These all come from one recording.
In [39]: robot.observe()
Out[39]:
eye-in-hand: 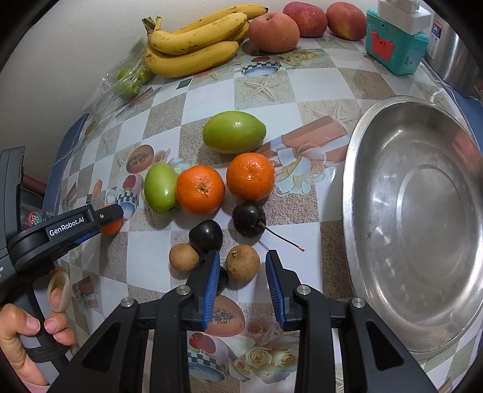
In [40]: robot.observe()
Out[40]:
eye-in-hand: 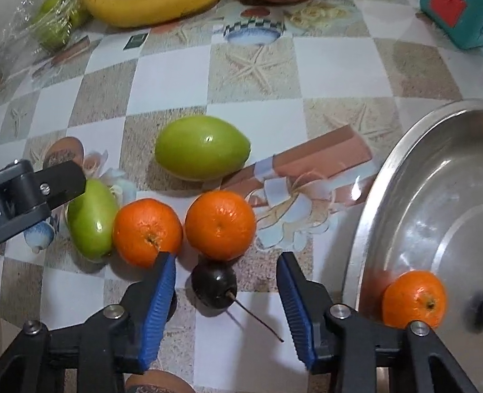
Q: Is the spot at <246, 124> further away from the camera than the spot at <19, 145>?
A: No
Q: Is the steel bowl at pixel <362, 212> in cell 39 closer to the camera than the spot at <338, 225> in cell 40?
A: Yes
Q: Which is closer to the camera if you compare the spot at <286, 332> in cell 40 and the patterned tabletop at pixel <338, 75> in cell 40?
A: spot at <286, 332> in cell 40
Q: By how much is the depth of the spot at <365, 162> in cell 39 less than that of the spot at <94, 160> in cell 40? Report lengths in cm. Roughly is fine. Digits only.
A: 8
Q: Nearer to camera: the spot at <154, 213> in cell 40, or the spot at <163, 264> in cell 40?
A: spot at <163, 264> in cell 40
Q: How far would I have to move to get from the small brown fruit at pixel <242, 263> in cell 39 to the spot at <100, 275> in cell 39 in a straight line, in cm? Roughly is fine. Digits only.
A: 21
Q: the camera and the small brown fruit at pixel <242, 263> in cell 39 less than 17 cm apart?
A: Yes
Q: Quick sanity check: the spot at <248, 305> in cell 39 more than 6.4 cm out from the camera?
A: Yes
